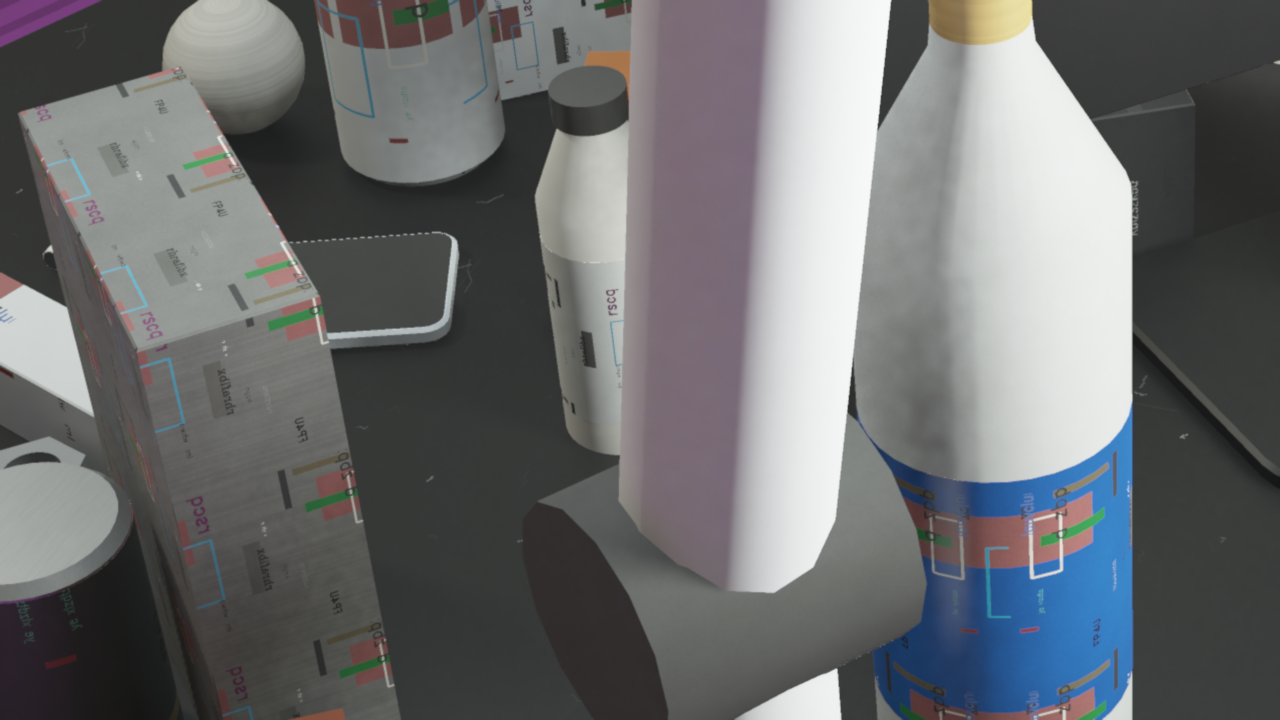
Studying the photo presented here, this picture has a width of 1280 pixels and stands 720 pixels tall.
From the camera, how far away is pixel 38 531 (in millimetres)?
1058

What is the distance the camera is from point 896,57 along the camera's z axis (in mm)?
1085

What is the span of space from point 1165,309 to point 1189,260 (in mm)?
37

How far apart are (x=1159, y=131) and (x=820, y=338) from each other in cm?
51.3

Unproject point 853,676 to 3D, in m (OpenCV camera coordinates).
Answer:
(0.078, 0.115, 1.122)

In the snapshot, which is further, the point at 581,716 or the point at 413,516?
the point at 413,516

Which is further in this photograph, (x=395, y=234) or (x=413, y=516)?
(x=395, y=234)

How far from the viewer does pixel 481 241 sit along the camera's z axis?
137.4cm

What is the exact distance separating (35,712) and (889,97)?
1.205 feet

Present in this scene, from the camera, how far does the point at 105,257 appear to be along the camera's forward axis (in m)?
1.002

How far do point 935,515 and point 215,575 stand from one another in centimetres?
23.8

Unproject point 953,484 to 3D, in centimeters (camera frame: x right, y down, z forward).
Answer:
(9.8, 3.9, 96.3)

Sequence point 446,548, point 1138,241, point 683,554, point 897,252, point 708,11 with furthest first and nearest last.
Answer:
point 1138,241 → point 446,548 → point 897,252 → point 683,554 → point 708,11

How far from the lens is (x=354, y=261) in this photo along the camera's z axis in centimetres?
135.6

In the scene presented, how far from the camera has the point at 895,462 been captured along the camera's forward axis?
97.4cm

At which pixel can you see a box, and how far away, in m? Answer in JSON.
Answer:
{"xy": [213, 404], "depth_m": 0.980}

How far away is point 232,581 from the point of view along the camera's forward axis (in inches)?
40.18

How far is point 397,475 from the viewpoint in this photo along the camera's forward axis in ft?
4.080
